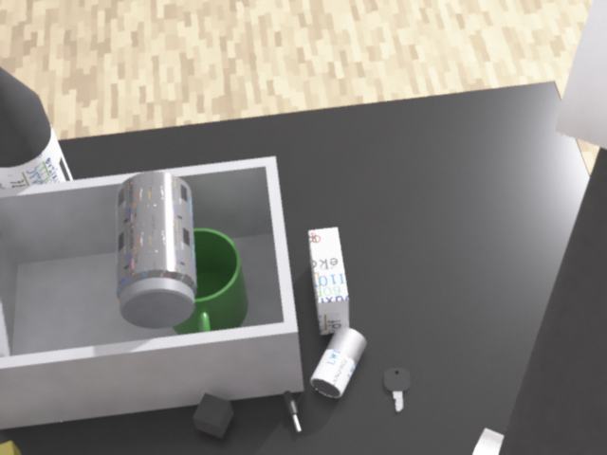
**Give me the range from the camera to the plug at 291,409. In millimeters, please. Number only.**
914

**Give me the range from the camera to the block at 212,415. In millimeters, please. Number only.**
895

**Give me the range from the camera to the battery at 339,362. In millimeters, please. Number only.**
915

